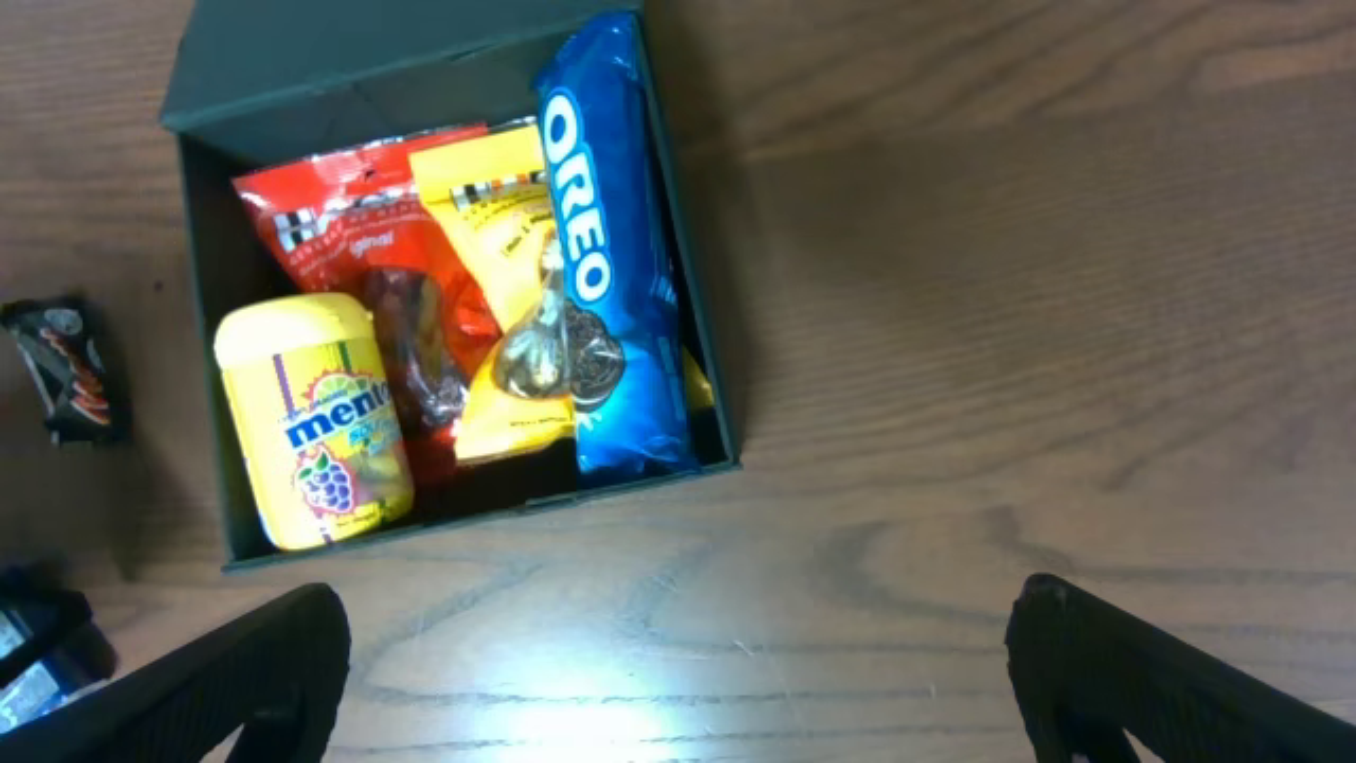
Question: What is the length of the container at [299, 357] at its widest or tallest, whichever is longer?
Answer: 89 mm

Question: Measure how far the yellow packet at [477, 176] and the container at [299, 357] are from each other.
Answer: 112 mm

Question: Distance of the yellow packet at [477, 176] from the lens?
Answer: 306 mm

